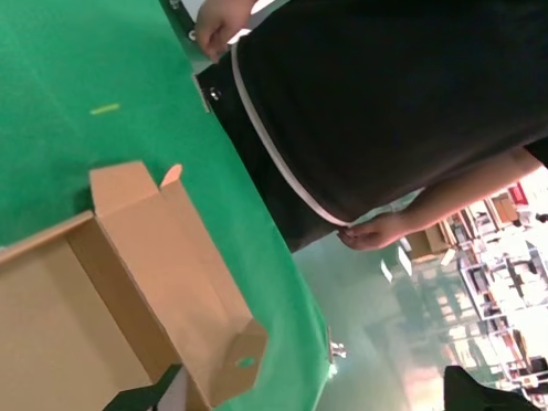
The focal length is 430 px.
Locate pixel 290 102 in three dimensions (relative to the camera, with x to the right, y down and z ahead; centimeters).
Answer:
(2.7, -17.5, 73.2)

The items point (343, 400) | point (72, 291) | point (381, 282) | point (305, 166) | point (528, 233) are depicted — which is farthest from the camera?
point (528, 233)

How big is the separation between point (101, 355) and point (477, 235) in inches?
237.71

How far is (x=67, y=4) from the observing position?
575 mm

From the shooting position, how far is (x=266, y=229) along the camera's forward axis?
2.505 feet

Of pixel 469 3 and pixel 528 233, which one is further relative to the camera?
pixel 528 233

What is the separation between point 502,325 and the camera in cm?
556.5

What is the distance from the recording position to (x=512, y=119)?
635 millimetres

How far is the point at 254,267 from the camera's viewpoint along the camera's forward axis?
692 mm

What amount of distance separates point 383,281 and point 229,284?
2967mm

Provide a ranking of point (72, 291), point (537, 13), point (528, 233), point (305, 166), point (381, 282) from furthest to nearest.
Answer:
point (528, 233) → point (381, 282) → point (305, 166) → point (537, 13) → point (72, 291)

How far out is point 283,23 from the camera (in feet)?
2.38

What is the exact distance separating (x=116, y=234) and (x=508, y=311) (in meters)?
6.17

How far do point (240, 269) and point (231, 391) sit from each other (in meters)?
0.20

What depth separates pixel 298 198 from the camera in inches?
31.77

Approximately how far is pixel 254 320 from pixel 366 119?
0.36 m

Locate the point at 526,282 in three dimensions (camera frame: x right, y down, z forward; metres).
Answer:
(3.276, 0.997, 5.512)

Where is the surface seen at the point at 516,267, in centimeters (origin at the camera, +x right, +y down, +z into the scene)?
(317.1, 81.7, 556.1)

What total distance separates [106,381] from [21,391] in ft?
0.27

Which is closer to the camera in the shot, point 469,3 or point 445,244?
point 469,3

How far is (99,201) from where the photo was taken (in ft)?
1.44

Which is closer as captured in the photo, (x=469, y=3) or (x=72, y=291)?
(x=72, y=291)

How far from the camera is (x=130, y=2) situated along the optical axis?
2.272ft
